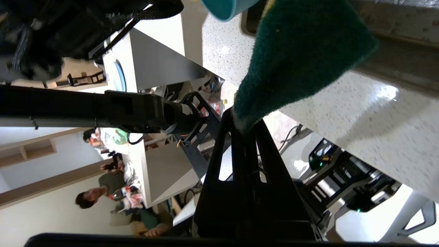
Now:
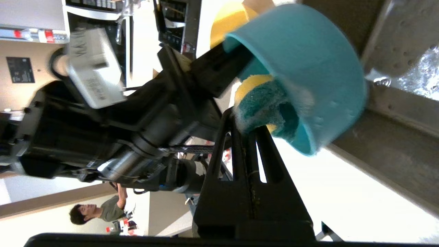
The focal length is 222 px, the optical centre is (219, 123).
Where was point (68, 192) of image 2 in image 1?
[68, 173]
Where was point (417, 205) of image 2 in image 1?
[365, 76]
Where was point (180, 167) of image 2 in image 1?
[167, 106]
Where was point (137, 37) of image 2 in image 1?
out of view
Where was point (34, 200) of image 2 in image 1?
[35, 185]
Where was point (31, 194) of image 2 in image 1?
[30, 179]
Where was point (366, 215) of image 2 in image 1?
[329, 101]
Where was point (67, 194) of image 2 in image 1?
[66, 176]
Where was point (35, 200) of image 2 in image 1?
[35, 185]
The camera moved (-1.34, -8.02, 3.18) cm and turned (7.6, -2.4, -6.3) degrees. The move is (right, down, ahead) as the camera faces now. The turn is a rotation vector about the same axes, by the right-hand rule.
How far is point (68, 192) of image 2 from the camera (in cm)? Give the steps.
Match in image 1: (68, 173)
Lens distortion: small
Corrected for the turn = (68, 173) rotated by (-7.6, 2.4, 6.3) degrees = (70, 186)
Shift in y = 186 - 192 = -6 px, too small to triangulate
Depth by eye ≈ 339.1 cm
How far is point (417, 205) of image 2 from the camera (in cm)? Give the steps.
Match in image 1: (365, 76)
Lens distortion: small
Corrected for the turn = (365, 76) rotated by (-7.6, 2.4, 6.3) degrees = (379, 122)
Shift in y = 122 - 205 = -83 px
Pixels from centre = 122 - 123 = -1 px
Depth = (focal length · move down - pixels from centre · move ahead) / shift = (222 · (-8.02) - (-1) · 3.18) / (-83) = (-1780.44 - (-3.18)) / (-83) = -1777.26 / (-83) = 21.4 cm
